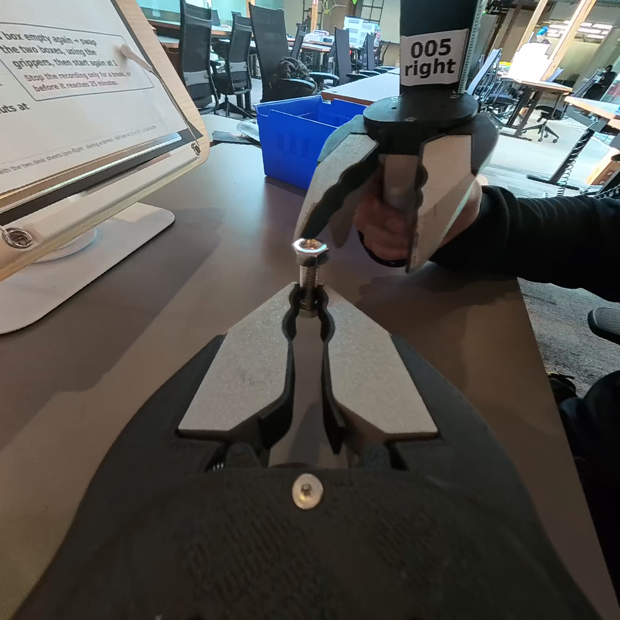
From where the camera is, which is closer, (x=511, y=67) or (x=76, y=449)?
(x=76, y=449)

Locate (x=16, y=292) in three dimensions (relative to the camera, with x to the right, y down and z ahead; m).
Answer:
(-0.260, -0.016, 0.231)

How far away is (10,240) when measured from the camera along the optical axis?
0.140 metres

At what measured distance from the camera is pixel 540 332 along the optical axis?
1335 millimetres

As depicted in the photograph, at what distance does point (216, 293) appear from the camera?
0.857 feet

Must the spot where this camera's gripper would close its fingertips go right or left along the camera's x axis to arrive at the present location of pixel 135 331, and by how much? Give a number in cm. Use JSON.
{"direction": "left", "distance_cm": 14.7}

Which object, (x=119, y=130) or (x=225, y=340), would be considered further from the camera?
(x=119, y=130)

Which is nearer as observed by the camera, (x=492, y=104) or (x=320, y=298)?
(x=320, y=298)

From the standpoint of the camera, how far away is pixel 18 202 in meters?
0.157

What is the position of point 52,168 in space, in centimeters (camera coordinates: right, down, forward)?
(-17.4, -9.6, 17.6)

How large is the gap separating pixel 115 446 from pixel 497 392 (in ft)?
0.841

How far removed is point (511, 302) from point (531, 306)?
1.566m

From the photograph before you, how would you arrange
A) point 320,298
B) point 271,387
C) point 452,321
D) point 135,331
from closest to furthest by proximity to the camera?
1. point 271,387
2. point 320,298
3. point 135,331
4. point 452,321

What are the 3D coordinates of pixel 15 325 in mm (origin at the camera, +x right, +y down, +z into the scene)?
(-235, 13, 207)

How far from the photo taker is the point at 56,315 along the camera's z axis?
223mm

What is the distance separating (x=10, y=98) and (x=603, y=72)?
7.038 meters

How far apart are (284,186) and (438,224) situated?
393 mm

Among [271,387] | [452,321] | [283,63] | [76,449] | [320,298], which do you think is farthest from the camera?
[283,63]

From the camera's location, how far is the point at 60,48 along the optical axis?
19.2cm

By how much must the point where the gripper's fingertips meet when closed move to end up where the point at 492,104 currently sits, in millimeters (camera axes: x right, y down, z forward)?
(3493, -3923, 4823)

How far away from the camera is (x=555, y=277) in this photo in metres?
0.323

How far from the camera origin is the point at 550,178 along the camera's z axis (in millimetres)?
3086

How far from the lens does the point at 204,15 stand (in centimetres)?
201.2

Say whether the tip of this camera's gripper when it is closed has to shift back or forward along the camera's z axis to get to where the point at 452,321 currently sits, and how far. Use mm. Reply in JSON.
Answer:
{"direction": "forward", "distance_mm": 116}

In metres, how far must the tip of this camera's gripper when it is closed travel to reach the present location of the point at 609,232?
0.364

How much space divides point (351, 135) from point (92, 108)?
205mm

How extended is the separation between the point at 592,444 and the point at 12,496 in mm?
471
